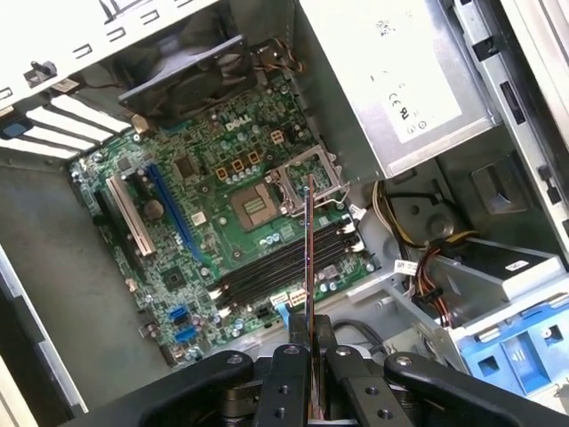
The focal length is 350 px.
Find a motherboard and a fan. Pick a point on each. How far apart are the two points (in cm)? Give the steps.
Motherboard: pixel (194, 204), depth ≈ 36.5 cm
Fan: pixel (179, 73), depth ≈ 22.6 cm
Offset in the image plane ≈ 8.3 cm
Depth offset = 36.5 − 22.6 = 13.9 cm
Straight-line distance = √(offset in the image plane² + depth offset²) = √(8.3² + 13.9²) = 16.2 cm
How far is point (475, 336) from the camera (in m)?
0.224
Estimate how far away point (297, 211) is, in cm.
36.0
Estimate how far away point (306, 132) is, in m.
0.360
